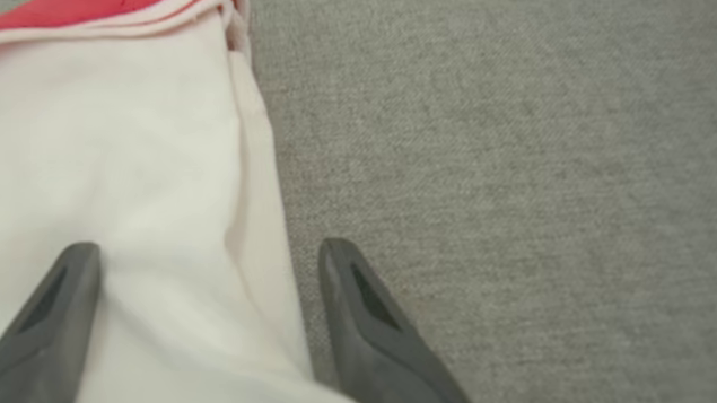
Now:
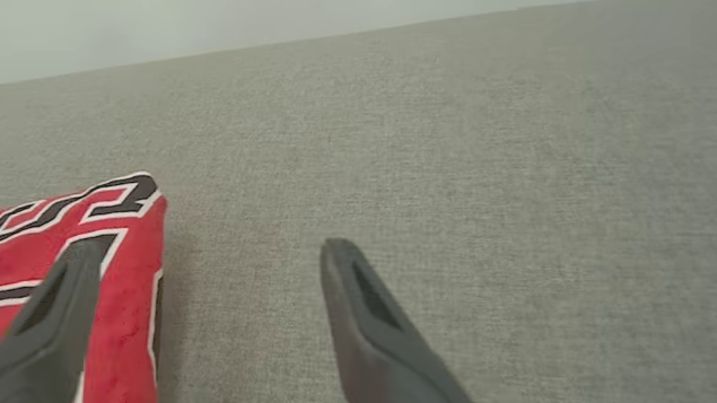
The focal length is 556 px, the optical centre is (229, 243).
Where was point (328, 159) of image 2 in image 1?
out of view
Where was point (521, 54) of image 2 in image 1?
out of view
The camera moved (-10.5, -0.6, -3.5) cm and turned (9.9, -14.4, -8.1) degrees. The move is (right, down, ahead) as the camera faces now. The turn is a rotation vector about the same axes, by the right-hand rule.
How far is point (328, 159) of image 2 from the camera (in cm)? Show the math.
Match in image 1: out of view, so can't triangulate
Depth ≈ 25.4 cm
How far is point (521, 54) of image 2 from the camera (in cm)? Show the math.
Match in image 1: out of view, so can't triangulate
Depth ≈ 29.4 cm
